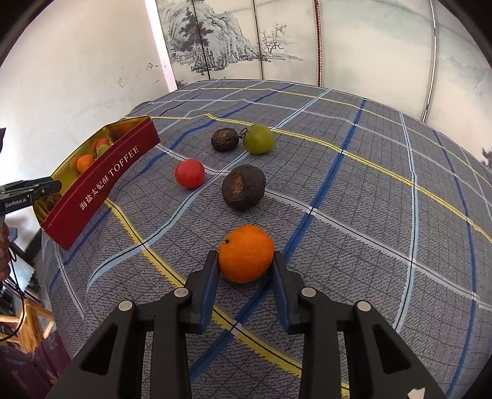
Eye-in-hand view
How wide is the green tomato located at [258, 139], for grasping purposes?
3.4 centimeters
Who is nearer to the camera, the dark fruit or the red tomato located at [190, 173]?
the dark fruit
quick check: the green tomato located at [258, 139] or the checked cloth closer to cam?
the checked cloth
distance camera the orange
10.0 centimeters
